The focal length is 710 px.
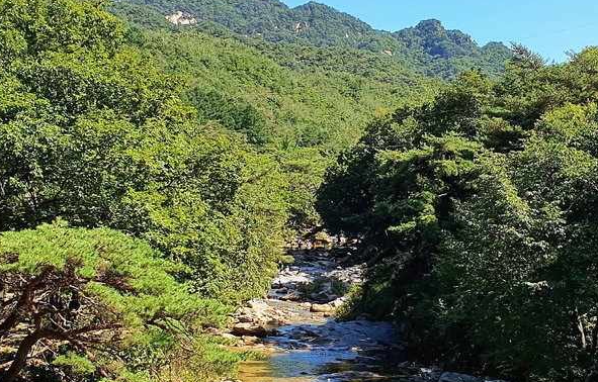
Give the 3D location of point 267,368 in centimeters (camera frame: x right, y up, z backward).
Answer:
(-156, -890, -3733)

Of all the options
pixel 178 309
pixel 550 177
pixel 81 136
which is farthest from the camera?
pixel 550 177

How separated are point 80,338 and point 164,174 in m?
11.6

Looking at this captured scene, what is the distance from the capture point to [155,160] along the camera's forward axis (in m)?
24.8

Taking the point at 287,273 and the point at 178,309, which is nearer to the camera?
the point at 178,309

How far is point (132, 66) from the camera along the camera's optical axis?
34.3 m

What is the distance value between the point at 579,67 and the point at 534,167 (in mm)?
21043

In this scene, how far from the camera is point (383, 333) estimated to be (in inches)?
1778

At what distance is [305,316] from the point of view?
52099mm

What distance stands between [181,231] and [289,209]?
2016 inches

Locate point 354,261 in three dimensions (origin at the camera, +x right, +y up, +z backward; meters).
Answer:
(6.13, -7.46, -78.61)

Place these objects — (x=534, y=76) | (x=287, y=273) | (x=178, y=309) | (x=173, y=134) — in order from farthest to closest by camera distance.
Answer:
(x=287, y=273) → (x=534, y=76) → (x=173, y=134) → (x=178, y=309)

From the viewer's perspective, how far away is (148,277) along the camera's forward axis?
15.3 m

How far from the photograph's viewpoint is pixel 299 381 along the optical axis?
114 ft

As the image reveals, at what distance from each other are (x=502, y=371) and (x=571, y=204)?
32.7ft

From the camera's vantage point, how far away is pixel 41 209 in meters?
22.2

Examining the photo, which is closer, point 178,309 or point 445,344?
point 178,309

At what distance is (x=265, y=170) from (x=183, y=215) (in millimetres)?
35576

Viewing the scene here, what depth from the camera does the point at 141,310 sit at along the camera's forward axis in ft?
49.8

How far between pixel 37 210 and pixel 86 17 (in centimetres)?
1596

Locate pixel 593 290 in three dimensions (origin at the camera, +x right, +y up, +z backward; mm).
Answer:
(9443, -3135, -22881)

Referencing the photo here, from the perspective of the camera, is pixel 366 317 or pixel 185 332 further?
pixel 366 317

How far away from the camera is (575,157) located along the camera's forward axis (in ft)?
86.3
